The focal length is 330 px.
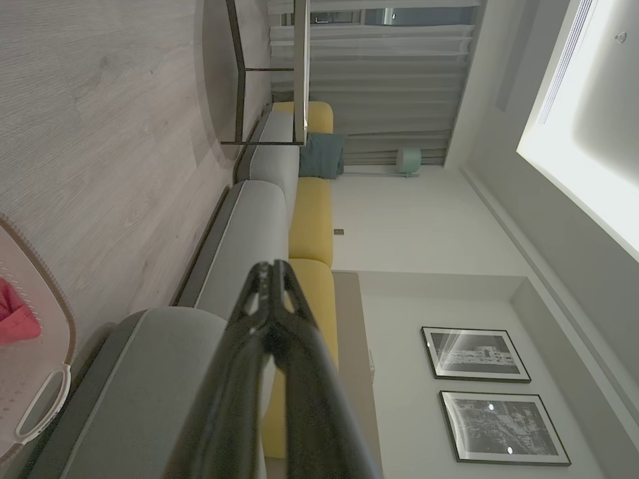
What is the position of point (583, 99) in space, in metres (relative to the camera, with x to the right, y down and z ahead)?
(2.216, -1.185, 2.907)

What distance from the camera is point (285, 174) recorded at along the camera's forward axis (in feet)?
6.725

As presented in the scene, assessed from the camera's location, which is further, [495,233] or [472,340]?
[495,233]

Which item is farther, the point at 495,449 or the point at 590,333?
the point at 590,333

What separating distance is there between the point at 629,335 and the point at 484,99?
9.545 ft

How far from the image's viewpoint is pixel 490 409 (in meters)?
2.142

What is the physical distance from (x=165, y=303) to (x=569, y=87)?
371.7 centimetres

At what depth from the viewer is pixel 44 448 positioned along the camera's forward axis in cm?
51.3

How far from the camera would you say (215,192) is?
5.453 ft

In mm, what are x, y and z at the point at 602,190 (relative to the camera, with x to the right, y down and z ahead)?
(2202, -382, 2741)

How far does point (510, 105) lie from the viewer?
372.9 centimetres

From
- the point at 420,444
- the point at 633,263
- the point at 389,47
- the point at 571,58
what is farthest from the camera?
the point at 389,47

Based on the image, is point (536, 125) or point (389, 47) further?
point (389, 47)

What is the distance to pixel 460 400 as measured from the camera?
7.191 feet

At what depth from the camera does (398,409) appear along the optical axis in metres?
2.072

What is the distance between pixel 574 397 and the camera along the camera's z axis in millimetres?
2185

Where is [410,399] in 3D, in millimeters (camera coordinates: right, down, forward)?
(557, 998, 2151)

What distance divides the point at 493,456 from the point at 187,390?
6.542 ft

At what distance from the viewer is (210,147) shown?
61.24 inches

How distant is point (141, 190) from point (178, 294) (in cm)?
45.7

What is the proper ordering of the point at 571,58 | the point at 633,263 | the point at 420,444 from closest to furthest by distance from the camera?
the point at 420,444
the point at 633,263
the point at 571,58

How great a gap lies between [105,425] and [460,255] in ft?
9.654

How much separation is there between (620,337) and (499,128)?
2502 millimetres
